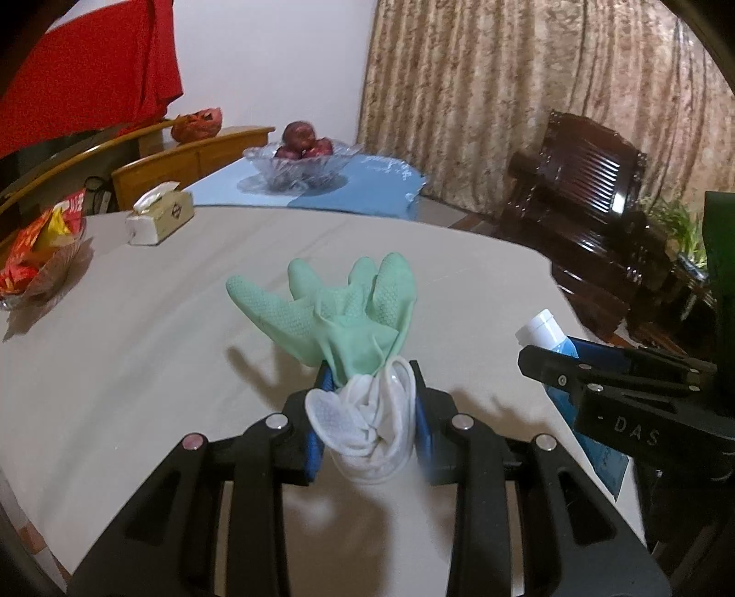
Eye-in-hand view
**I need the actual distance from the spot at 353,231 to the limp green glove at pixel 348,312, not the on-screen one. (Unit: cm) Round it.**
31

